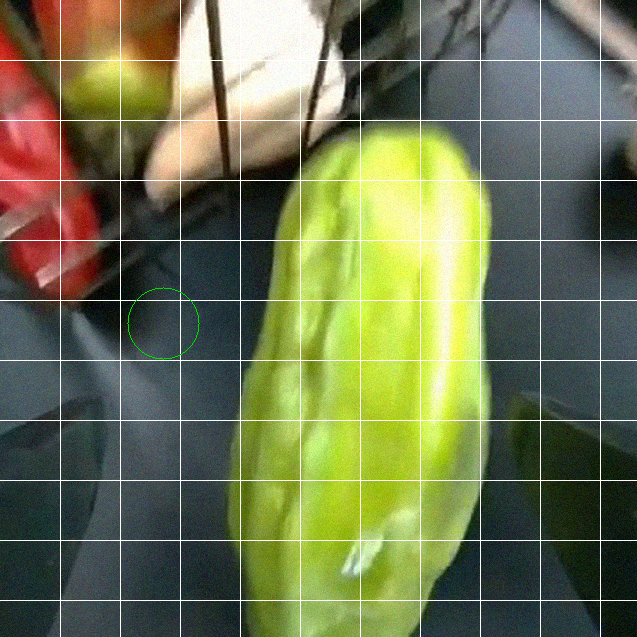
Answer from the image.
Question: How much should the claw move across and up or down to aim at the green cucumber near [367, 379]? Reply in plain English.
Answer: I'd say 0.008 m to the right and 0.009 m up.

